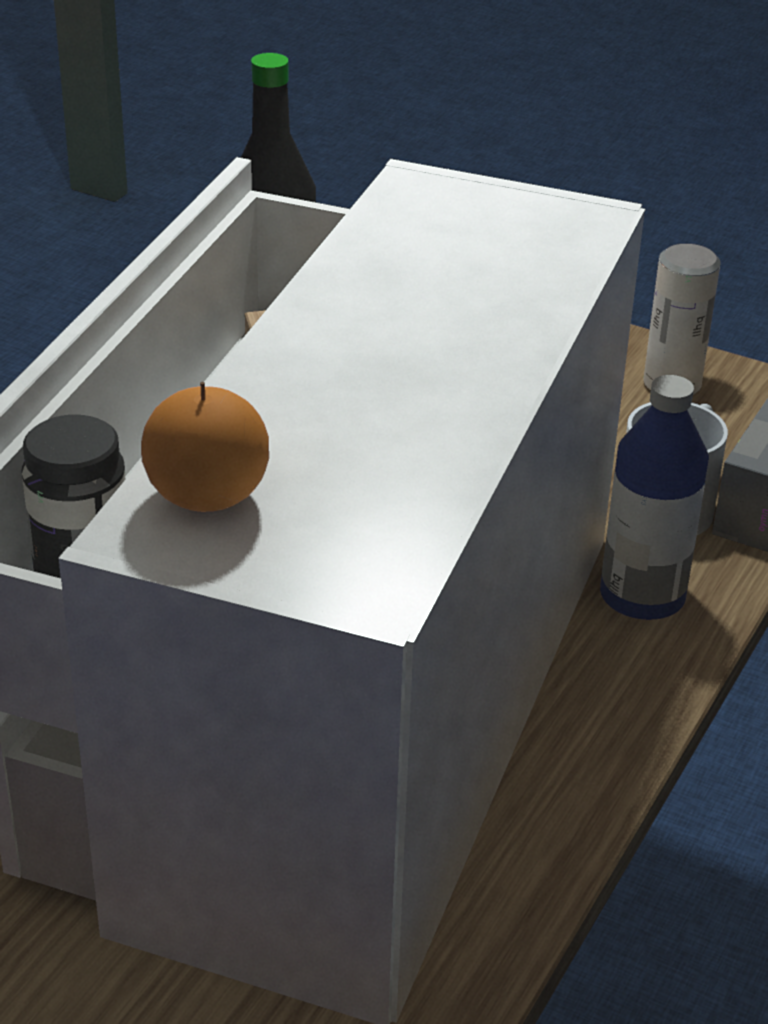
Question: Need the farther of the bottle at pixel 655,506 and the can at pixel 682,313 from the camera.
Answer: The can

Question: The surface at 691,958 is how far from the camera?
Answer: Roughly 6.6 feet

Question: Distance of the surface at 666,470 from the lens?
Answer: Roughly 4.2 feet

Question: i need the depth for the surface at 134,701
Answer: Roughly 3.2 feet

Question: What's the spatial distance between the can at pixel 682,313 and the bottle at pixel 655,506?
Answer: Roughly 1.0 feet

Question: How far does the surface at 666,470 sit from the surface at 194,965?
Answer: Roughly 1.6 feet

